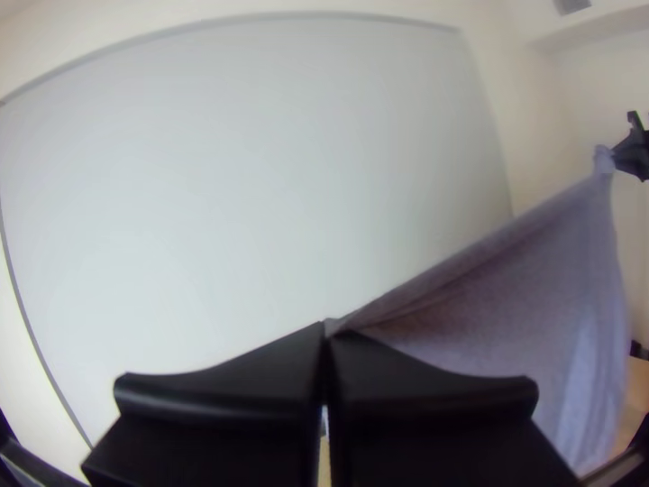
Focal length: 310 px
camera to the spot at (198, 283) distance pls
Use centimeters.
79.4 cm
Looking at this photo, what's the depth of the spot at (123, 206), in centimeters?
71.7 cm
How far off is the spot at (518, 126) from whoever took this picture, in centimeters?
107.7 cm
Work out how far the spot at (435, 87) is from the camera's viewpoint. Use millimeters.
980 mm
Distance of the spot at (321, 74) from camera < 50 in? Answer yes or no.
Yes
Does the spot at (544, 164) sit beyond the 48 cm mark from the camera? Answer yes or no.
Yes
